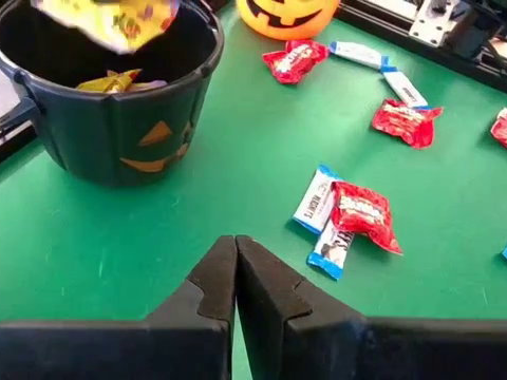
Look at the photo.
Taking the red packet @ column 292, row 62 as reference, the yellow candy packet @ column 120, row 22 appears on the left side in the photo.
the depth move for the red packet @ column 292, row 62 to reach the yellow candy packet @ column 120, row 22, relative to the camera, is closer
